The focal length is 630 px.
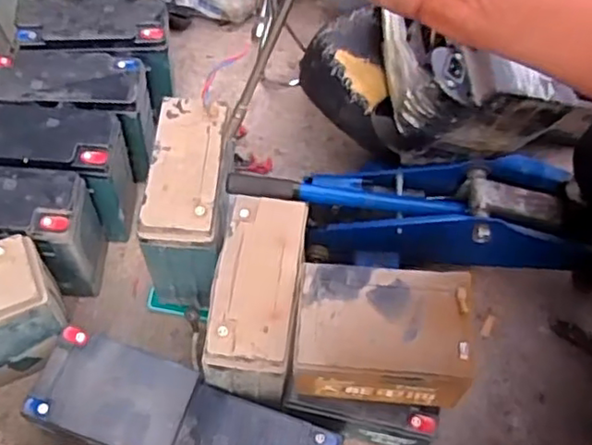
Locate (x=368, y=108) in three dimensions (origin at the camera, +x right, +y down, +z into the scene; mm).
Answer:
(85, -135, 749)

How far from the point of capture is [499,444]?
2.232ft

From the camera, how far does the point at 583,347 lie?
710 mm

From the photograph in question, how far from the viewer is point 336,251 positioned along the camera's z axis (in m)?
0.740

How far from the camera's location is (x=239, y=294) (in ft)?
1.921

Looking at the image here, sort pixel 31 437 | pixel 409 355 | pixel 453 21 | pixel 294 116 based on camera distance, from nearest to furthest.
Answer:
pixel 453 21 → pixel 409 355 → pixel 31 437 → pixel 294 116

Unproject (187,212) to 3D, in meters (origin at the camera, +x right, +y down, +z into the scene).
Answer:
(-0.107, -0.010, 0.614)

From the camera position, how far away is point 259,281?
59.4cm

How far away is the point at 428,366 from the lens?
52.0 centimetres

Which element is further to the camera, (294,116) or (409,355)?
(294,116)

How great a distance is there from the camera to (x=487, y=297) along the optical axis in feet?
2.504

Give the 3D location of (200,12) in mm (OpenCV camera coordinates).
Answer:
(-153, -336, 1010)

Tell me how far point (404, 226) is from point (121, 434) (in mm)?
362

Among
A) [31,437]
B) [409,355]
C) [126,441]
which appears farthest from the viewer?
[31,437]

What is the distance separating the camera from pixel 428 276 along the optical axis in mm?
562

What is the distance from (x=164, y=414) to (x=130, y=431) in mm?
35

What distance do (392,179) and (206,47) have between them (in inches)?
16.75

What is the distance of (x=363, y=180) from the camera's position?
2.322 ft

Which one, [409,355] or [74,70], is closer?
[409,355]

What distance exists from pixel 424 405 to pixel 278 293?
0.175 meters

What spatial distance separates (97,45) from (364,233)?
1.243 ft

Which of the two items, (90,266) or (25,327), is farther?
(90,266)

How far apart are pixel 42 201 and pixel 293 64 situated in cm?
48.8
